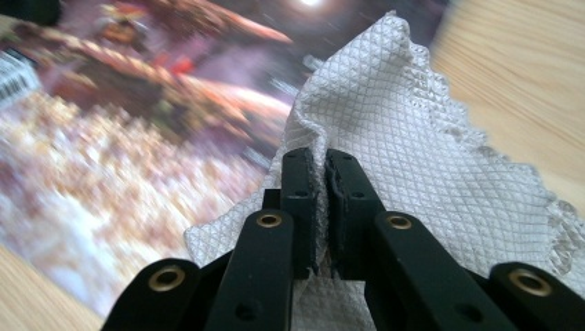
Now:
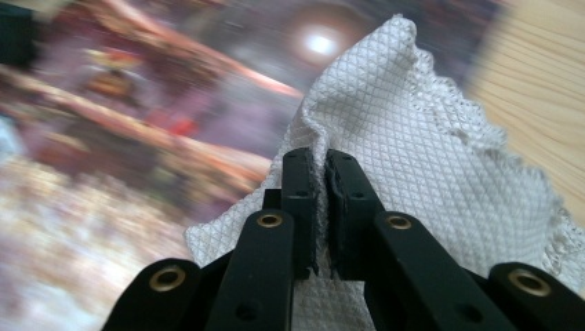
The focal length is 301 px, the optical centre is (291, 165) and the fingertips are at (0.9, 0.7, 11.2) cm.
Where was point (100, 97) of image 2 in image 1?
[112, 43]
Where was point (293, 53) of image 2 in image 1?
[286, 5]
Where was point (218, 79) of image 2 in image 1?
[218, 28]
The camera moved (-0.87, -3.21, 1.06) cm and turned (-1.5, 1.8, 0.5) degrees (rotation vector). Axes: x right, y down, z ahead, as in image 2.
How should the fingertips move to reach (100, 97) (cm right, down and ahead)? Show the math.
Match in image 1: (112, 43)
Lens distortion: small
Corrected for the turn = (112, 43) rotated by (1.5, -1.8, -0.5) degrees = (96, 33)
Shift in y = 33 - 97 = -64 px
Pixels from centre = 33 - 165 = -132 px
Depth = (focal length · move down - pixels from centre · move ahead) / shift = (301 · (-3.21) - (-132) · 1.06) / (-64) = (-966.21 - (-139.92)) / (-64) = -826.29 / (-64) = 12.9 cm
Right of the camera = (x - centre x) · depth / focal length = (100 - 291) · 12.9 / 301 = -8.2 cm
Down from the camera = (y - centre y) · depth / focal length = (97 - 165) · 12.9 / 301 = -2.9 cm
From the fingertips = (right, down, depth) - fingertips = (-8.2, -2.9, 12.9) - (0.9, 0.7, 11.2) = (-9.1, -3.6, 1.7) cm
Between the fingers? no
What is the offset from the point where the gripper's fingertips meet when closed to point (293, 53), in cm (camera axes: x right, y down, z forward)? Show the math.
Match in image 1: (286, 5)
Lens distortion: small
Corrected for the turn = (286, 5) rotated by (1.5, -1.8, -0.5) degrees = (275, -5)
Shift in y = -5 - 53 = -58 px
Pixels from centre = -5 - 165 = -170 px
Depth = (focal length · move down - pixels from centre · move ahead) / shift = (301 · (-3.21) - (-170) · 1.06) / (-58) = (-966.21 - (-180.2)) / (-58) = -786.01 / (-58) = 13.6 cm
Right of the camera = (x - centre x) · depth / focal length = (293 - 291) · 13.6 / 301 = 0.1 cm
Down from the camera = (y - centre y) · depth / focal length = (53 - 165) · 13.6 / 301 = -5.1 cm
From the fingertips = (right, down, depth) - fingertips = (0.1, -5.1, 13.6) - (0.9, 0.7, 11.2) = (-0.8, -5.8, 2.4) cm
Between the fingers? no
